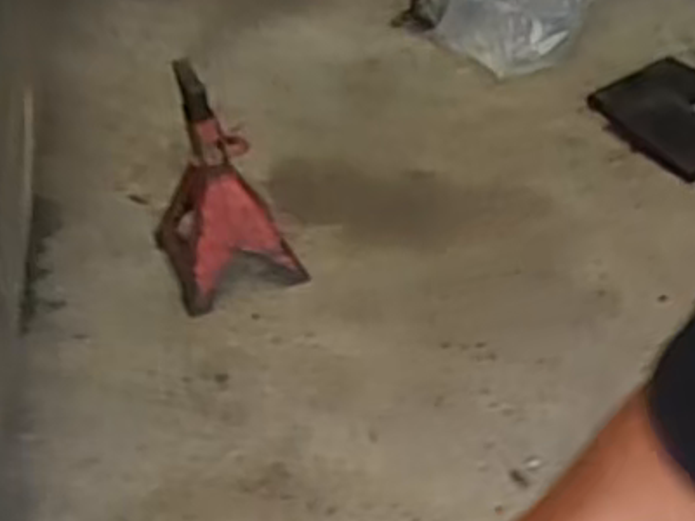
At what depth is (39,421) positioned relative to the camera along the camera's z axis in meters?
1.313

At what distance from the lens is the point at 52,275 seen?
59.16 inches

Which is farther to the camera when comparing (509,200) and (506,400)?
(509,200)

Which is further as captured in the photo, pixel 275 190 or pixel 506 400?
pixel 275 190

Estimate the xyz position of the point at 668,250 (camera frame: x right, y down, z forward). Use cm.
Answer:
(44.7, -1.3, 145.1)

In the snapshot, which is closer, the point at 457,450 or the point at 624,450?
the point at 624,450

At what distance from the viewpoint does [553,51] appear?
188.3 cm

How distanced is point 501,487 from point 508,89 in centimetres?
80.6

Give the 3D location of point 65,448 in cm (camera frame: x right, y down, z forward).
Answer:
(-32.3, 21.8, 128.0)

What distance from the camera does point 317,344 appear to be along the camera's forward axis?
53.81 inches

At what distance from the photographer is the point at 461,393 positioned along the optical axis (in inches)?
50.76

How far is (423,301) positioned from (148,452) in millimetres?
398

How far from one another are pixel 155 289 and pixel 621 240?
646 mm

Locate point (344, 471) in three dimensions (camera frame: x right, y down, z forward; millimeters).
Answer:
(-2, 239, 1219)

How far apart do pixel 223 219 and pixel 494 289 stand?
1.203 ft

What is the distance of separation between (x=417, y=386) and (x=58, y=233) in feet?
1.998

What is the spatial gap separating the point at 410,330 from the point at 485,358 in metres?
0.106

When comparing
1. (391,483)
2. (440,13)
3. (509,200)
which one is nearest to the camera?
(391,483)

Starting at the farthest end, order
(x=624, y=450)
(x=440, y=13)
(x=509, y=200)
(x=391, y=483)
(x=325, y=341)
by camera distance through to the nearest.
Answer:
(x=440, y=13), (x=509, y=200), (x=325, y=341), (x=391, y=483), (x=624, y=450)

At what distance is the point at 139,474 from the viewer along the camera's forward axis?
1.236 m

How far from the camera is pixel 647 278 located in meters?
1.406

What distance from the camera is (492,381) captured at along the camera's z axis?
1.295 m

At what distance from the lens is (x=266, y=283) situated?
57.32 inches
